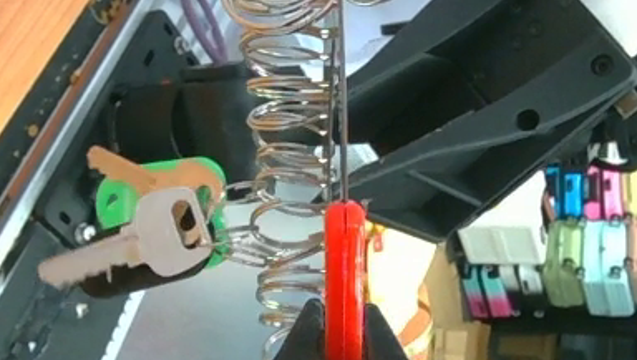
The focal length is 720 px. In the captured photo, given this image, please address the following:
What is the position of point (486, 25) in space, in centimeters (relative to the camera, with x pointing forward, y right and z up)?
(27.0, 6.4, 5.8)

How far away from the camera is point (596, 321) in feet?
12.389

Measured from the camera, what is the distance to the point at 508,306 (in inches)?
149.03

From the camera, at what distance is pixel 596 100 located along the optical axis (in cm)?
25.2

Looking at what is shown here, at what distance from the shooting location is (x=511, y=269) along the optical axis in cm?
362.4

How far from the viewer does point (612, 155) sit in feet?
1.106

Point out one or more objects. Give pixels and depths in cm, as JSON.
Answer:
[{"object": "red sleeve", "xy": [345, 279], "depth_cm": 10.6}]

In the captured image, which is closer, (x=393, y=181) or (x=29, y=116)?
(x=393, y=181)

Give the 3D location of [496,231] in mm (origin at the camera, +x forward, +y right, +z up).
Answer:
(3441, 869, -252)

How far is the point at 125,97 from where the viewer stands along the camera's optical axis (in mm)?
507

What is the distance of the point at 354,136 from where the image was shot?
283 mm

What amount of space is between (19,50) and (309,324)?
0.388 meters

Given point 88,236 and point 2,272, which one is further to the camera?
point 88,236

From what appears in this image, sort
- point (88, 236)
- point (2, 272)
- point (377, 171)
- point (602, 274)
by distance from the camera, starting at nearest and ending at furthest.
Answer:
point (377, 171) < point (2, 272) < point (88, 236) < point (602, 274)

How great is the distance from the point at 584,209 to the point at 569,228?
137 millimetres

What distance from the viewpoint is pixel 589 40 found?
0.260m

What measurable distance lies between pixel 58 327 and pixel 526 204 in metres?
3.146

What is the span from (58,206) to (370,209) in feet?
0.905
